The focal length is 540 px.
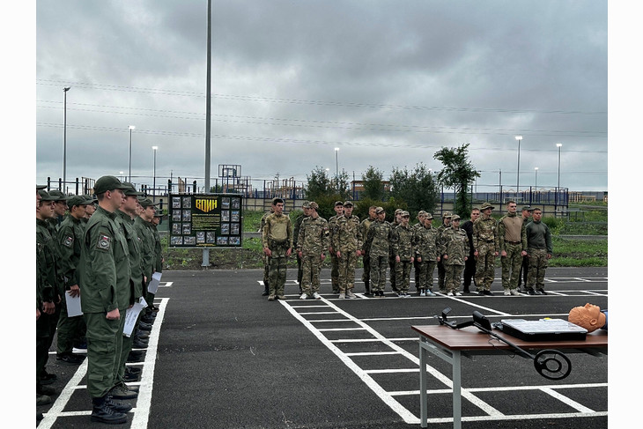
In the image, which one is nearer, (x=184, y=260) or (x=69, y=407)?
(x=69, y=407)

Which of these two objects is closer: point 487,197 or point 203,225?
point 203,225

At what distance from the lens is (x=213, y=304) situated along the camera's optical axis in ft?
38.7

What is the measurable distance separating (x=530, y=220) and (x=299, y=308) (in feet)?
23.6

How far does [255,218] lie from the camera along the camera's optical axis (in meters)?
41.4

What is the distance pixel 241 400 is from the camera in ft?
18.0

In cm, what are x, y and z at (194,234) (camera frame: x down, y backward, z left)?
(69, -1841, 432)

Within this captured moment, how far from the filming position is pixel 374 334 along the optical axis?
884 centimetres

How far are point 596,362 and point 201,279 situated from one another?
11.8m

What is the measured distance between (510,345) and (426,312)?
23.2 feet

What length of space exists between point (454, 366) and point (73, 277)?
15.2 ft

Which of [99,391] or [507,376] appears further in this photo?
[507,376]

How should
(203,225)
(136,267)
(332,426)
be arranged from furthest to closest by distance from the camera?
(203,225), (136,267), (332,426)

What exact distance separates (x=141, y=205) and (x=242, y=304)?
3304mm

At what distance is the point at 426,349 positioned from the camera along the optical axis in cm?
478

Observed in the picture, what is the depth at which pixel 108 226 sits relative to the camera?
513 cm

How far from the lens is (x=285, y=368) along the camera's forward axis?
669cm

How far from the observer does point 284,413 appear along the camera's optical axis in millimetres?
5109

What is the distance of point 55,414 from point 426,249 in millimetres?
9921

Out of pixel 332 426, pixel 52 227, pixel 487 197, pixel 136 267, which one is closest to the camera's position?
pixel 332 426

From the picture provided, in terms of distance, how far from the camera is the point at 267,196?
4938 cm

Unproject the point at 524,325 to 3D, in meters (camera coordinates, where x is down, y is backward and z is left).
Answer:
(0.89, -4.32, -1.62)

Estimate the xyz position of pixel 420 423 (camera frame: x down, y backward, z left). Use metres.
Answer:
(1.86, -4.82, -0.88)
